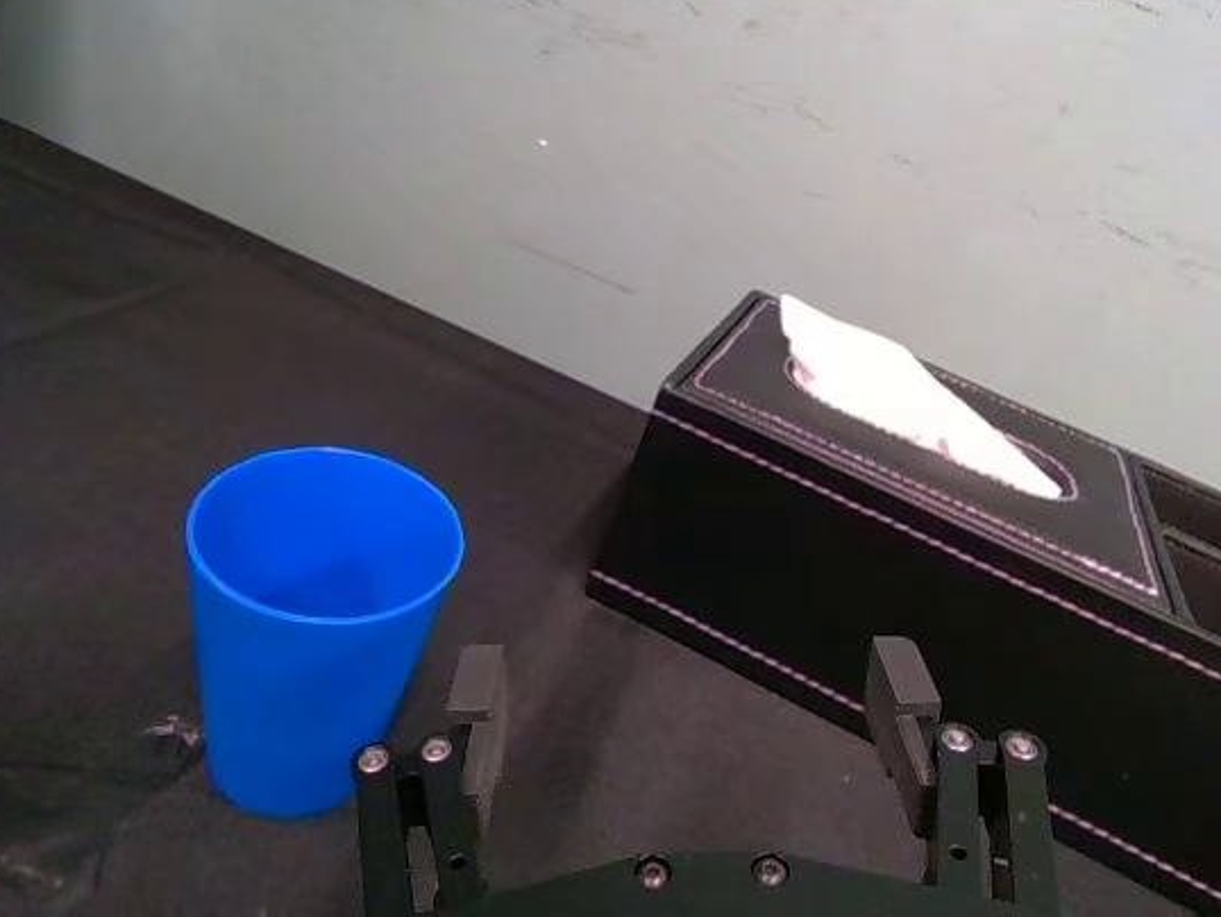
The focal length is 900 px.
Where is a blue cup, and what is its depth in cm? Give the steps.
Location: (327, 552)
Edges: (317, 448), (348, 794)
Size in pixels = √((348 − 317)² + (794 − 448)²) = 347 px
True size ≈ 9.1 cm
Distance = focal length × true size ÷ size in pixels = 900 × 9.1 ÷ 347 = 23.6 cm
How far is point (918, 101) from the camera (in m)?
0.61
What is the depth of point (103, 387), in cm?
35.9
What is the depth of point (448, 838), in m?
0.14
